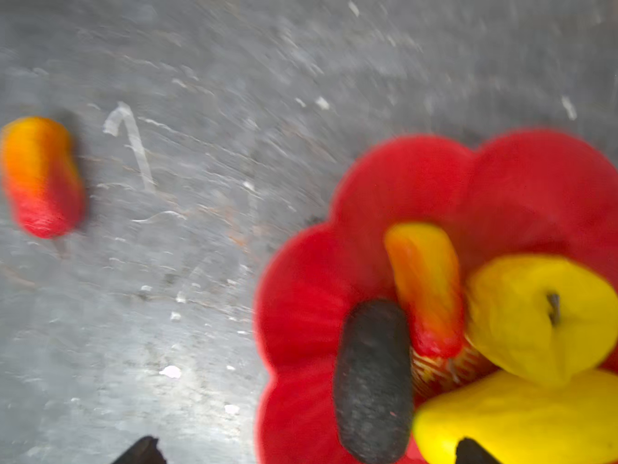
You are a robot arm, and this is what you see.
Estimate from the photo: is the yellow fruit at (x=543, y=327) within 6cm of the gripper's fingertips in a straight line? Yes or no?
no
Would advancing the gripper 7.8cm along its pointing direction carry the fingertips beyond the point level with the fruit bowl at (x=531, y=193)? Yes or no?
no
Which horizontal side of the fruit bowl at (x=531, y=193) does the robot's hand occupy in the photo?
left
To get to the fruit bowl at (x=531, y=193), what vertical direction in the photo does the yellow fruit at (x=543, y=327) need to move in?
up
